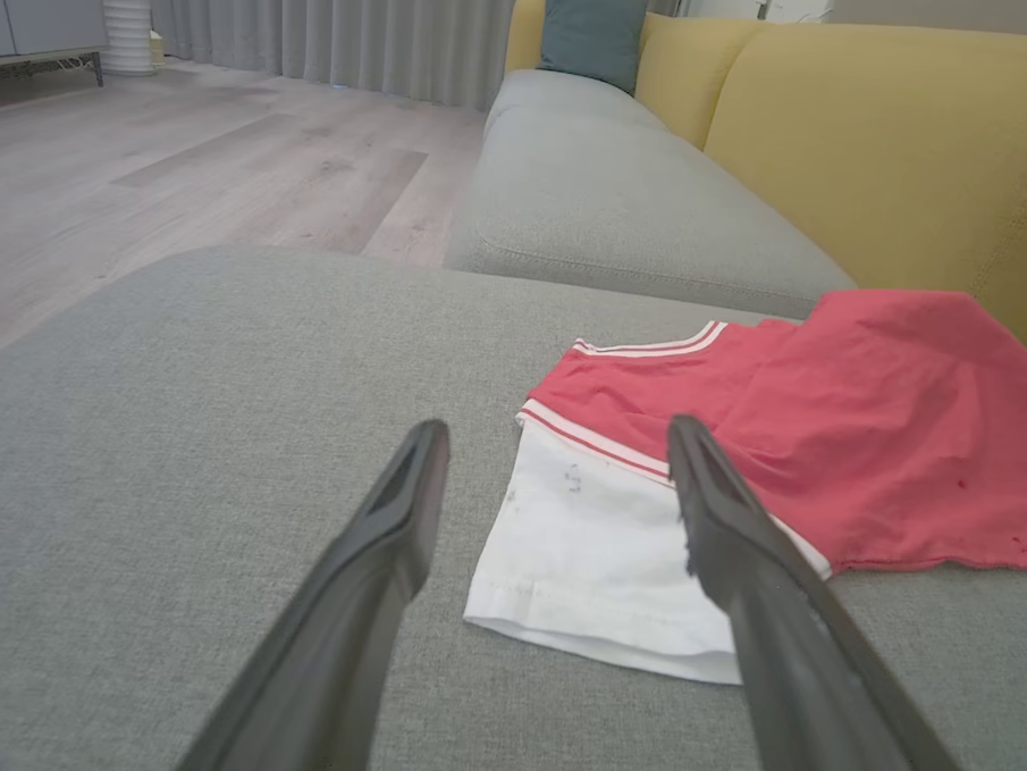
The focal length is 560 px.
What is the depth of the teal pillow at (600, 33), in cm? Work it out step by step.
True span ≈ 42.8 cm
Edges: (543, 25), (638, 39)
Span in pixels = √((638 − 543)² + (39 − 25)²) = 96 px
Depth = focal length × true span ÷ span in pixels = 560 × 42.8 ÷ 96 = 249.7 cm
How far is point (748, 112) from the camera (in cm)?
129.9
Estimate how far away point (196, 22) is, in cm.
313.5
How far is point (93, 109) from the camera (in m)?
2.024
